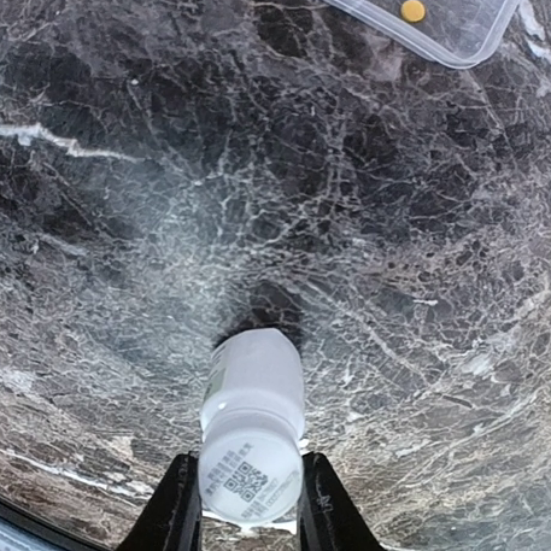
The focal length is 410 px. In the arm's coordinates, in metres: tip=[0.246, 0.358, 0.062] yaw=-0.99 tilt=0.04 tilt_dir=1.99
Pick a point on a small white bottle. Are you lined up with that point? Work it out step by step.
Small white bottle: at (252, 415)
Where the gripper would land: (249, 472)
Offset right in the picture ≈ 0.001 m
Offset up in the picture ≈ 0.014 m
Picture right, in the arm's axes = (cos(yaw), sin(yaw)) = (cos(-0.99), sin(-0.99)) = (0.549, -0.836)
Picture up, in the arm's axes = (-sin(yaw), cos(yaw)) = (0.836, 0.549)
Move = offset right × picture right + offset up × picture up = 0.001 × (0.549, -0.836) + 0.014 × (0.836, 0.549) = (0.012, 0.007) m
Target = tip + move = (0.246, 0.358) + (0.012, 0.007) = (0.258, 0.365) m
Length of the move = √(0.012² + 0.007²) = 0.014 m
Lined up (within 0.02 m)? 0.014 < 0.02, so yes
